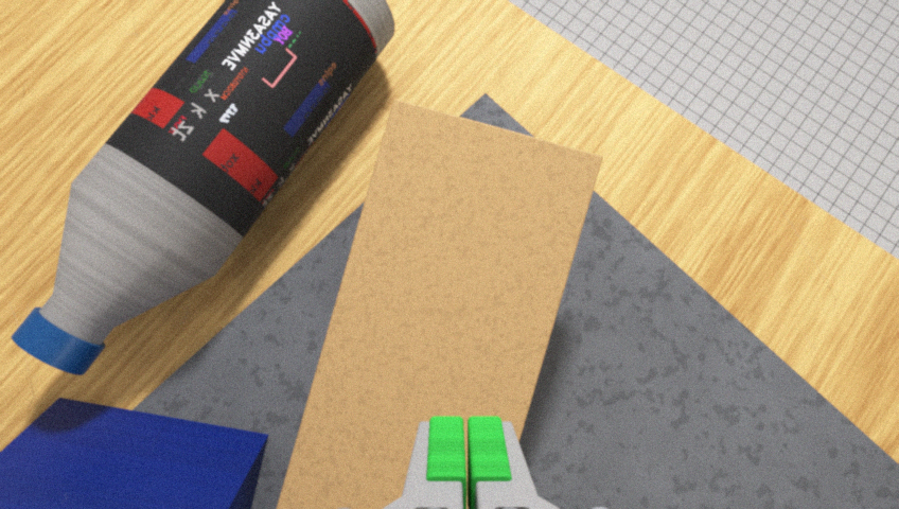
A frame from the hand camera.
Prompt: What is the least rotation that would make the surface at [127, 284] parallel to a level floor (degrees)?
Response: 53

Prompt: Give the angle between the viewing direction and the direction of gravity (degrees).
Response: 15

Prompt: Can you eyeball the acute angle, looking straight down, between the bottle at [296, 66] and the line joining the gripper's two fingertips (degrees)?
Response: 58

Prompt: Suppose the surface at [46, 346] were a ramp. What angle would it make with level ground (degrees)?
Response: 20

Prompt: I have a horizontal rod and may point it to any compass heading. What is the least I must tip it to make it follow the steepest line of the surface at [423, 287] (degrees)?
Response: 16

